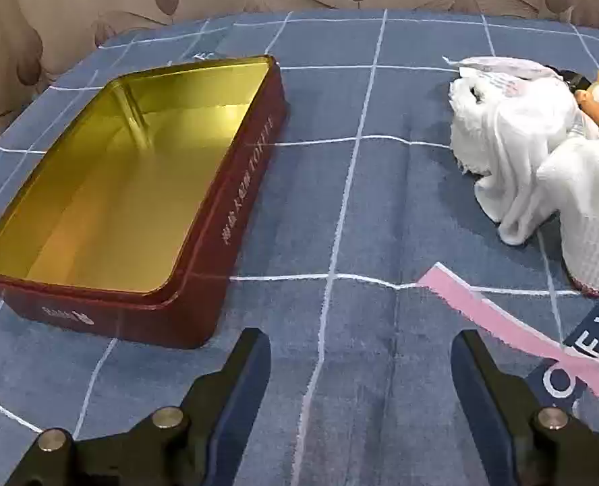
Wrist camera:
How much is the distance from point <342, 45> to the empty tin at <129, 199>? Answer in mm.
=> 271 mm.
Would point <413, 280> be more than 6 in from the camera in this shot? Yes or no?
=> Yes.
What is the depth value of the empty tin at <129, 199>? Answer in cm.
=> 30.1 cm.
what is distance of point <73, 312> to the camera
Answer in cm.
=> 20.6 cm.
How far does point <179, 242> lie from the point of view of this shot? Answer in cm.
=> 26.4 cm.
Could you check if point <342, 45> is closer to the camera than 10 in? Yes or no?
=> No.
